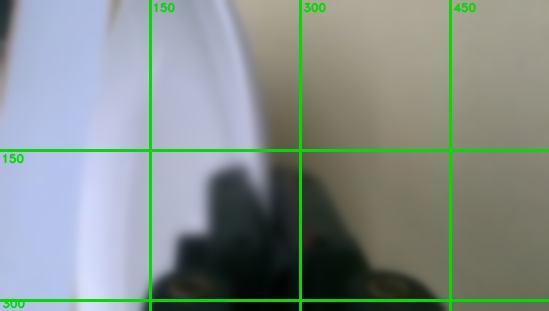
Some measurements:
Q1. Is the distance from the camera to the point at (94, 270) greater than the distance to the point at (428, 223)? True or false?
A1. true

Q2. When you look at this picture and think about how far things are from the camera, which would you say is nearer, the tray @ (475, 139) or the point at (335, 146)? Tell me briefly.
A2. The tray @ (475, 139), it seems.

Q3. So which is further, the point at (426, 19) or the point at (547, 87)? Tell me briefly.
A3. That would be the point at (426, 19).

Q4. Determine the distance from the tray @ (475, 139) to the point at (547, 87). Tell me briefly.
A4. ~0.9 in

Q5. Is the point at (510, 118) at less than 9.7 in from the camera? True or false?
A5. true

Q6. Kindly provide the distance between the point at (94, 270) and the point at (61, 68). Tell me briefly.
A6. ~8.2 in

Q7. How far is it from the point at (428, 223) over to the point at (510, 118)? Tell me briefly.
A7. Close to 1.5 in.

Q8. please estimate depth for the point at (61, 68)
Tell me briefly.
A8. About 15.3 in from the camera.

